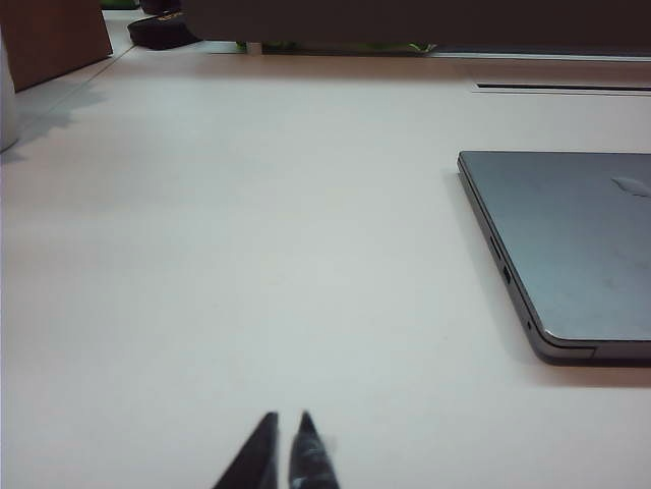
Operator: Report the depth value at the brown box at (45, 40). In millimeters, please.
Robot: It's 610 mm away.
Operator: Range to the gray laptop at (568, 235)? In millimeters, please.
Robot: It's about 322 mm away.
